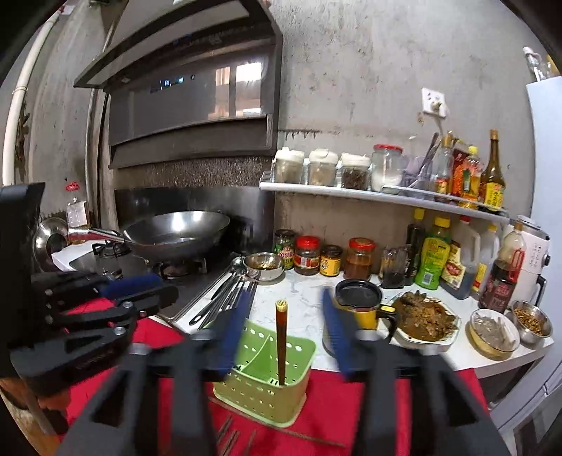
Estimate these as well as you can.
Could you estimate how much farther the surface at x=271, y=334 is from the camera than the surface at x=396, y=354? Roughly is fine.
roughly 21 centimetres

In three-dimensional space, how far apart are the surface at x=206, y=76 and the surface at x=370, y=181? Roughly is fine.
roughly 65 centimetres

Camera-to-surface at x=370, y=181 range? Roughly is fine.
roughly 54 centimetres

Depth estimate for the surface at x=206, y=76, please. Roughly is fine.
roughly 55 centimetres

